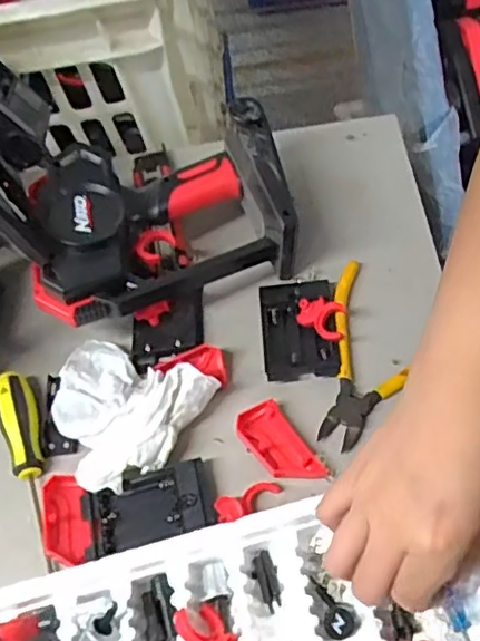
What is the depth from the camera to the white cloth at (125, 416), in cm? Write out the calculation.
Opposite edges: (57, 388), (219, 388)
Actual span across the view ≈ 11.0 cm
Span in pixels = 219 - 57 = 162 px
Focal length ≈ 630 px
Depth = focal length × actual span / span in pixels = 630 × 11.0 / 162 = 42.8 cm
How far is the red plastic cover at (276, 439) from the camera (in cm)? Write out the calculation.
Opposite edges: (253, 406), (310, 479)
Actual span across the view ≈ 6.3 cm
Span in pixels = √((310 - 253)² + (479 - 406)²) = 93 px
Depth = focal length × actual span / span in pixels = 630 × 6.3 / 93 = 42.7 cm
